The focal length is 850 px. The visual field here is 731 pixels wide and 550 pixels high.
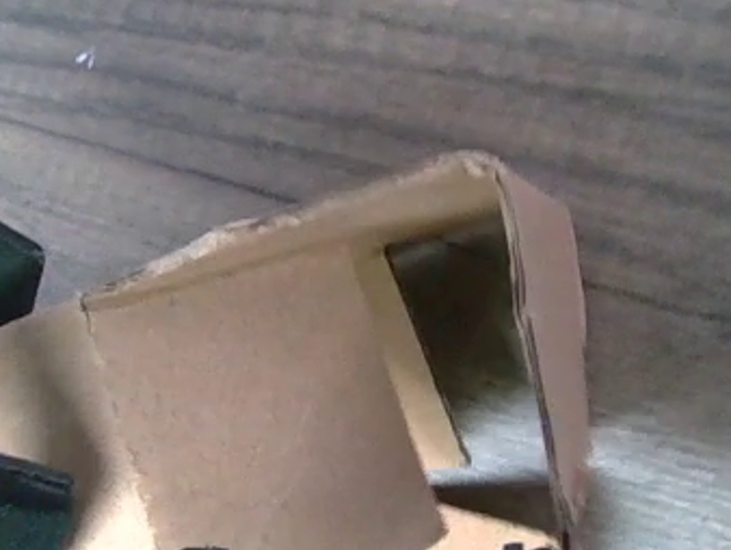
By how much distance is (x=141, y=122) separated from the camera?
0.722 ft

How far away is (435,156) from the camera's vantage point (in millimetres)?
192

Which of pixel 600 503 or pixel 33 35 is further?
pixel 33 35

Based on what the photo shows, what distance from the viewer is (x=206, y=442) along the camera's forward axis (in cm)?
10.9

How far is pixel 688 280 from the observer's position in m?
0.173

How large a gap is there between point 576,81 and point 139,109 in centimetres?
11.1

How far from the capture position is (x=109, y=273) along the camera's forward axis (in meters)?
0.222

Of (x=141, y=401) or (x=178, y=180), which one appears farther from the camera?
(x=178, y=180)

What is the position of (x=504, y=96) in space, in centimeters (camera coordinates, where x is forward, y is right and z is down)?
(18.7, 3.1, -3.9)

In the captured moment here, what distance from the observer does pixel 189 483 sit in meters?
0.107

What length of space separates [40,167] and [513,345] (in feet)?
0.452

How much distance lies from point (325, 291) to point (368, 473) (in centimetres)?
2.6

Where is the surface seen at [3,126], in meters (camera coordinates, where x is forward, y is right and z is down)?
(0.236, -0.102, -0.042)

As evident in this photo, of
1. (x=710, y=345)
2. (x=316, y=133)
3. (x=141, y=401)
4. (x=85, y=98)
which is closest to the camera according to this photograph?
(x=141, y=401)

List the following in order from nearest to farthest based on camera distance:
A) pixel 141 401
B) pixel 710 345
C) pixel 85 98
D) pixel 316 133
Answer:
pixel 141 401 → pixel 710 345 → pixel 316 133 → pixel 85 98

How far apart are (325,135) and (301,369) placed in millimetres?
97

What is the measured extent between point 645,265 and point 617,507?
5.1cm

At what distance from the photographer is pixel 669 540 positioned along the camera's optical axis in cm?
17.2

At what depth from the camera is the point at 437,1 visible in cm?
19.4

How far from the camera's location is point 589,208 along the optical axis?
18.0 centimetres

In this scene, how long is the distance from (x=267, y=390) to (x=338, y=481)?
0.016 m

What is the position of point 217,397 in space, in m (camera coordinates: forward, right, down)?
(0.111, -0.020, 0.016)

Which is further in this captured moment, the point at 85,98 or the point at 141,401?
the point at 85,98
